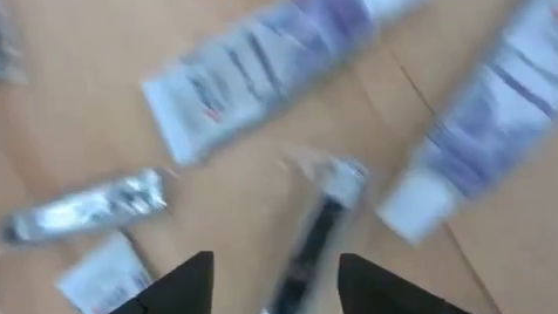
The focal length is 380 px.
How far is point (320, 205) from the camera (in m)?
0.140
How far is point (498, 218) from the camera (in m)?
0.130
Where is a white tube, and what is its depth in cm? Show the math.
Position in the image: (557, 54)
Edges: (473, 74), (539, 140)
Span in pixels = sqrt((539 - 473)**2 + (140 - 74)**2) = 93 px
Physical span ~ 2.8 cm
Depth = focal length * physical span / span in pixels = 380 * 2.8 / 93 = 11.4 cm
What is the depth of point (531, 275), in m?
0.130
